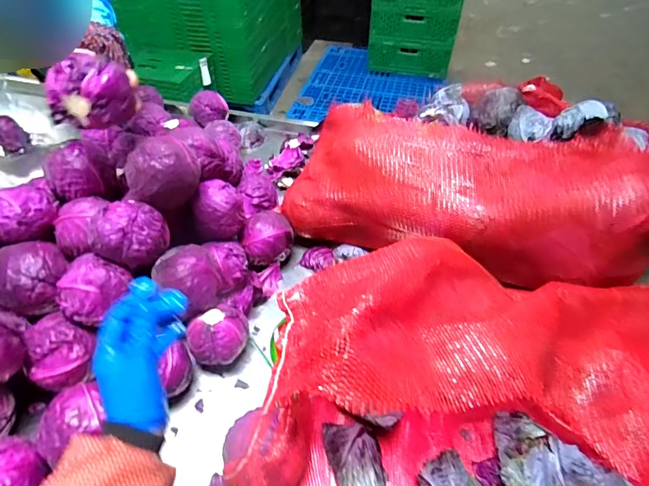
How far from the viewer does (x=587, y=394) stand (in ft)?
1.902

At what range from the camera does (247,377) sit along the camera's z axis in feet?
2.118

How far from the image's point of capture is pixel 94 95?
55.0 centimetres

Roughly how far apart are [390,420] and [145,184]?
0.506m

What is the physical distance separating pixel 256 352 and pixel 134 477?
362mm

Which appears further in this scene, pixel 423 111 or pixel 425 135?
pixel 423 111

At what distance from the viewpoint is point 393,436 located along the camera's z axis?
562 millimetres

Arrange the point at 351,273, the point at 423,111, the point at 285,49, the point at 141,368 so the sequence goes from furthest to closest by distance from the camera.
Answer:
the point at 285,49 → the point at 423,111 → the point at 351,273 → the point at 141,368

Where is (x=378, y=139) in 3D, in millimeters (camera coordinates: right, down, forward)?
(99, -192, 713)

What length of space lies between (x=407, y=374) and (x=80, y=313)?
0.489 meters

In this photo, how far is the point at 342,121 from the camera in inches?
30.94

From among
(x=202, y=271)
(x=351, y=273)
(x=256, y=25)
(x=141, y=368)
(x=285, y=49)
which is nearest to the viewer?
(x=141, y=368)

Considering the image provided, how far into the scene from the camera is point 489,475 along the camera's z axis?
1.813 feet

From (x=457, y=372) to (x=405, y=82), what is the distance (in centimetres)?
227.3

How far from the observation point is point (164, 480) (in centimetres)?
31.9

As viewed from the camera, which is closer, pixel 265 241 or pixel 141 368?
pixel 141 368

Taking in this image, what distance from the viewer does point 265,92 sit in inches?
92.17

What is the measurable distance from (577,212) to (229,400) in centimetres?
64.4

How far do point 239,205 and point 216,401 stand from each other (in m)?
0.341

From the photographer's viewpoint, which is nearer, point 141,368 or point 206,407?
point 141,368

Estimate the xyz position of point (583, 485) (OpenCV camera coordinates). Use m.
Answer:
(0.354, 0.333, 0.527)

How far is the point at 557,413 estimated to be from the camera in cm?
57.1

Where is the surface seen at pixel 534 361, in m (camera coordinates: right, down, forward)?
(0.260, 0.147, 0.475)
